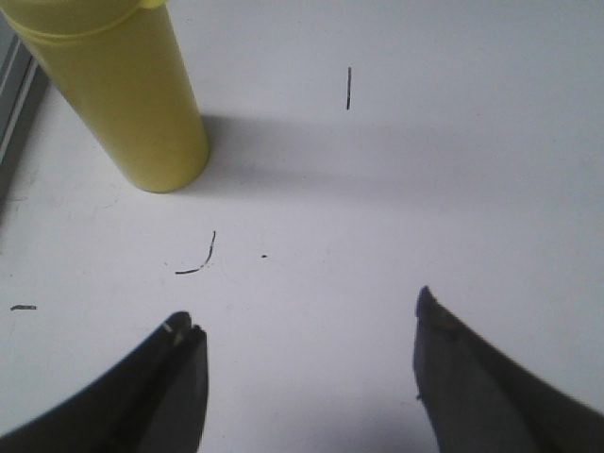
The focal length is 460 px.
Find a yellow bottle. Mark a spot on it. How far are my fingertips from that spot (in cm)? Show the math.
Where the fingertips would meet: at (311, 343), depth ≈ 11.7 cm
Yellow bottle: at (124, 95), depth ≈ 22.0 cm
Ahead = object depth - fingertip depth = 22.0 - 11.7 = 10.3 cm
Right of the fingertips ≈ -8.5 cm
Down from the fingertips ≈ -8.8 cm
Distance = sqrt(ahead^2 + right^2 + down^2) = sqrt(10.3^2 + (-8.5)^2 + (-8.8)^2) = 16.0 cm
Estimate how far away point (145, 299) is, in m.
0.288
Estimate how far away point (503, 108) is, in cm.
34.7
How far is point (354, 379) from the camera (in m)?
0.273
